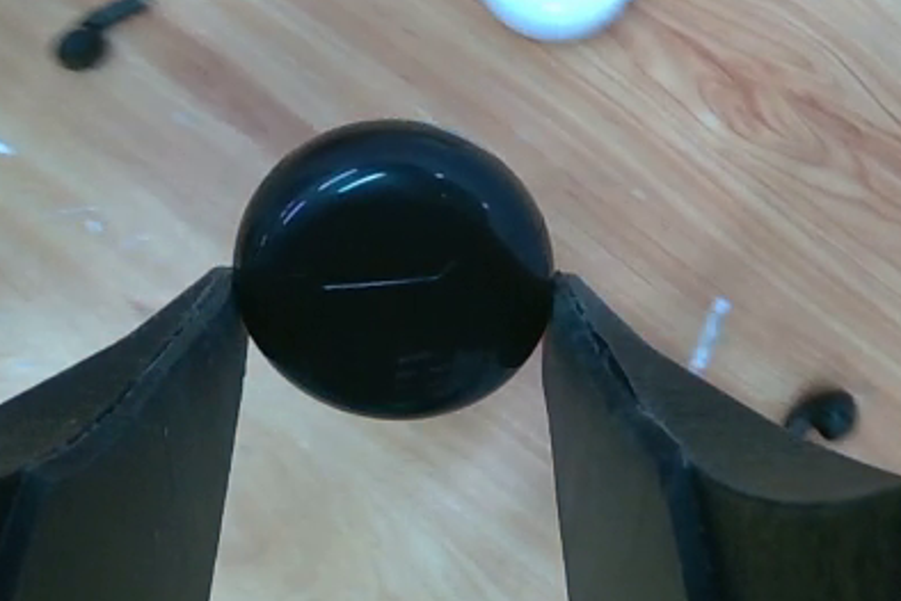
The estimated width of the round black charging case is 0.05m.
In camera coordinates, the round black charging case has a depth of 0.13m.
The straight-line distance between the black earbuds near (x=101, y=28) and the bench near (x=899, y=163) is 0.25m.
